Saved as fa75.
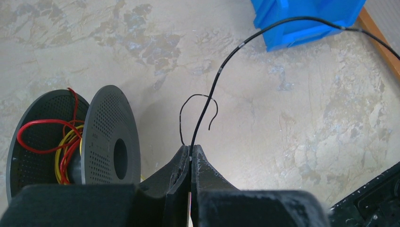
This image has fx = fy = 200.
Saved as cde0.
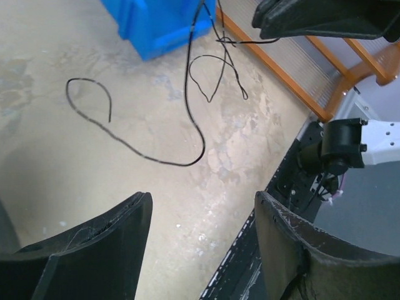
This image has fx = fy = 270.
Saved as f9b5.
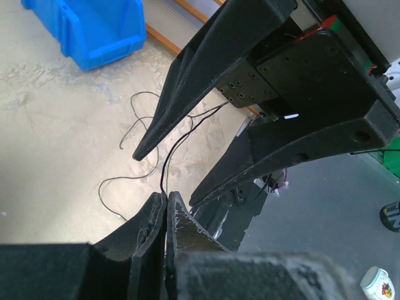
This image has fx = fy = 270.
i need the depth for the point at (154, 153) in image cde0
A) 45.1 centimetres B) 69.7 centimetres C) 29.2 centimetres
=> A
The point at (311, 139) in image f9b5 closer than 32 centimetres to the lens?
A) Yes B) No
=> A
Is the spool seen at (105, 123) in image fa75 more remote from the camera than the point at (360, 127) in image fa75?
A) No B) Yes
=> A
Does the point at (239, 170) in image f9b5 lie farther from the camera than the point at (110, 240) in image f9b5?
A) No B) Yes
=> B
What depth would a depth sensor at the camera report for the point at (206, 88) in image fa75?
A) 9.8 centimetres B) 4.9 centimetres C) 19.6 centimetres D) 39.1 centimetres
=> D
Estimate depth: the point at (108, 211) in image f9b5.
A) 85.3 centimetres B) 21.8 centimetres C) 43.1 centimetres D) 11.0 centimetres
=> C
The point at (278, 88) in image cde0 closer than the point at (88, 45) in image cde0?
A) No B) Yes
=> A
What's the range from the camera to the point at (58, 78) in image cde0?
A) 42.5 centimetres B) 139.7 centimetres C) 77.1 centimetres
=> A
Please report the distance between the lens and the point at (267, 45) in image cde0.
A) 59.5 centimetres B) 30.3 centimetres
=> A
